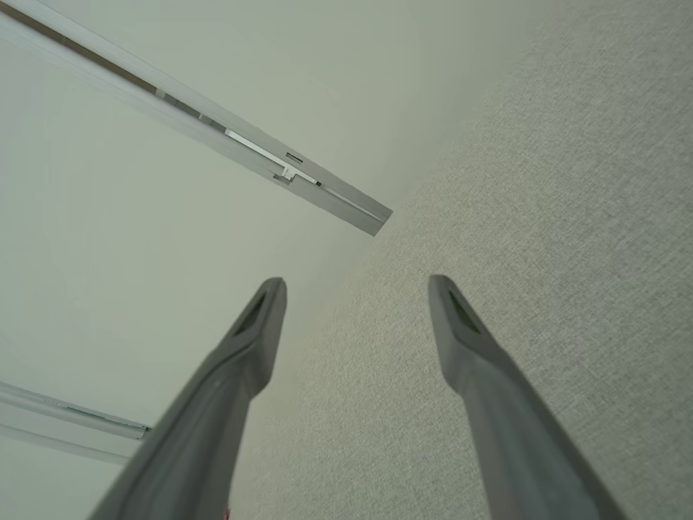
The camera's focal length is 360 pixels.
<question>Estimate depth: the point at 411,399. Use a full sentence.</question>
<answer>Relative to the camera, the point at 411,399 sits at a depth of 25.7 cm.</answer>
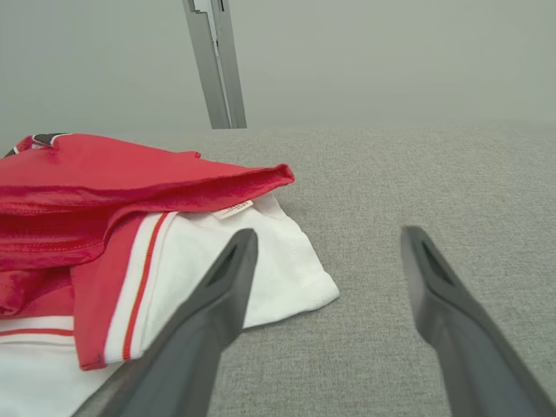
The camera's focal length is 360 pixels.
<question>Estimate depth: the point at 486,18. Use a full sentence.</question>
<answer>Relative to the camera, the point at 486,18 sits at a depth of 60.6 cm.</answer>
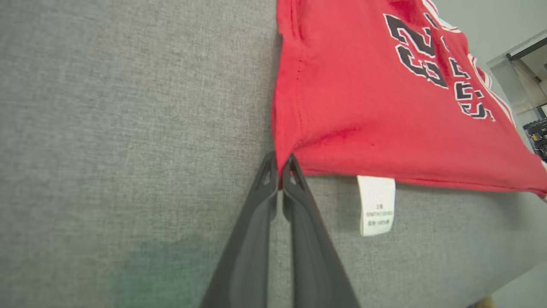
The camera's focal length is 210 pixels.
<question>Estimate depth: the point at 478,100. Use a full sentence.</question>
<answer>Relative to the camera, the point at 478,100 sits at a depth of 25.6 cm.</answer>
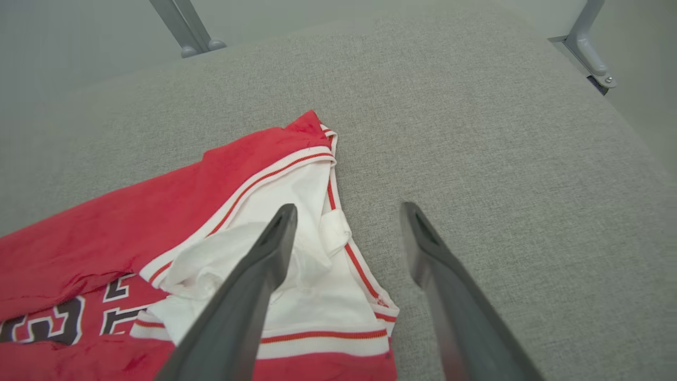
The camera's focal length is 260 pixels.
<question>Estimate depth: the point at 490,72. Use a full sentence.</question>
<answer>Relative to the camera, the point at 490,72 sits at a depth of 26.0 cm.</answer>
